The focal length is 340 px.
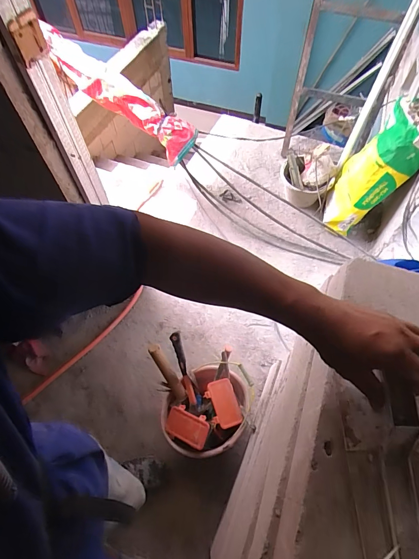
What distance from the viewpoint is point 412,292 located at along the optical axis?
0.511m

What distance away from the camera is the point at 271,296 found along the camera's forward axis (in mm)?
351

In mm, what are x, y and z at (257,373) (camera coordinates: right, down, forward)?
(194, 383, 1367)

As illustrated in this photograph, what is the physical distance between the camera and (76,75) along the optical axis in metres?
1.533

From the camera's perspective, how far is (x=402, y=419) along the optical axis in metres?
0.362

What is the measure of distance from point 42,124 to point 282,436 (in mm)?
889

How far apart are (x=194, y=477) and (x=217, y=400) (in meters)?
0.327

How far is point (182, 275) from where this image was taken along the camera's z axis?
351mm

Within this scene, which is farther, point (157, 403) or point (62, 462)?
point (157, 403)

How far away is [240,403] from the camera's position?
1122 mm

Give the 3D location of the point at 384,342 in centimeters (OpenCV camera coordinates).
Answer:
(17.5, 6.3, 33.5)

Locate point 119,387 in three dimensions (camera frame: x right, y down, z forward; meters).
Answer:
(-0.366, 0.438, 1.365)

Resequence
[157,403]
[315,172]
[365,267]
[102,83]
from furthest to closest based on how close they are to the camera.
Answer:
[315,172] → [102,83] → [157,403] → [365,267]

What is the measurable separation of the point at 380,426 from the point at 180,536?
3.287 feet

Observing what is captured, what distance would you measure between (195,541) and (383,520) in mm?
951

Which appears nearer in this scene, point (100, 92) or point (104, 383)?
point (104, 383)

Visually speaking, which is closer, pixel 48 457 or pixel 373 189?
pixel 48 457

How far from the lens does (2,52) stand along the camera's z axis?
0.651m

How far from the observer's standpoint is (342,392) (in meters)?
0.418

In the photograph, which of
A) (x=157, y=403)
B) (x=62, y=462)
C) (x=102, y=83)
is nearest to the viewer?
(x=62, y=462)

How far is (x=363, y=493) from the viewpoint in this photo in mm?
381

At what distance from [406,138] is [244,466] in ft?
4.067

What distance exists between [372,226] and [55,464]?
1.726 meters
